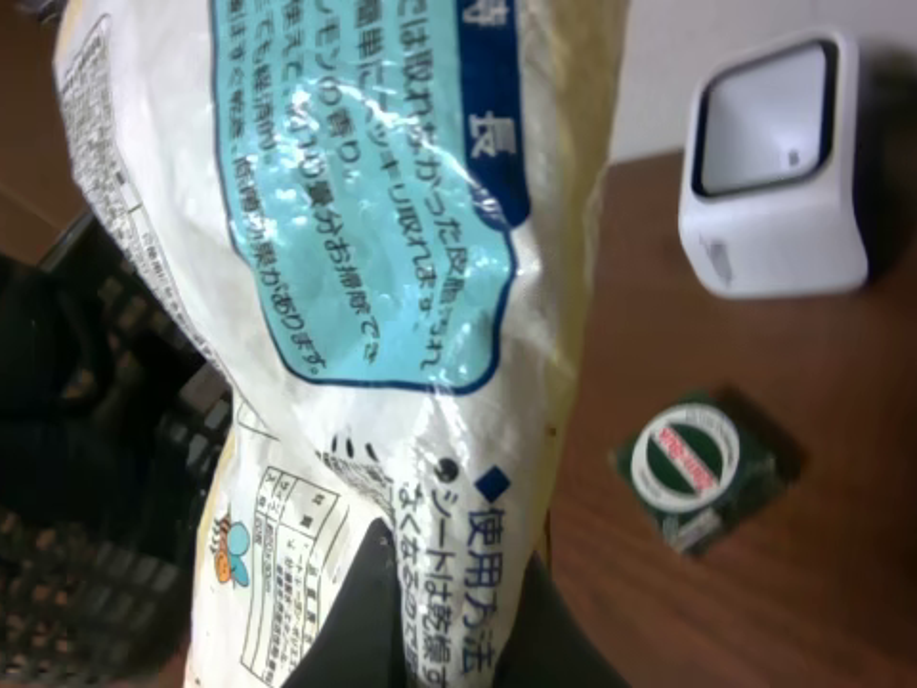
camera-to-green Zam-Buk box distance	30.1 cm
the green Zam-Buk box grasp width	6.0 cm
